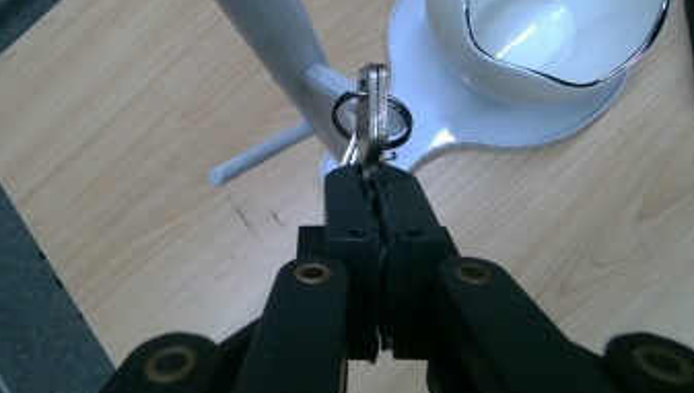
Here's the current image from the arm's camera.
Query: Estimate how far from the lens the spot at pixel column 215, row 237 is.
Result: Looks like 13.1 inches.
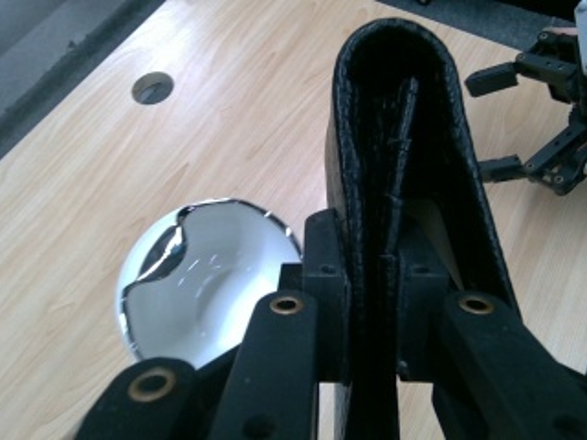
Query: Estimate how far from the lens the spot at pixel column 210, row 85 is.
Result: Looks like 18.3 inches.
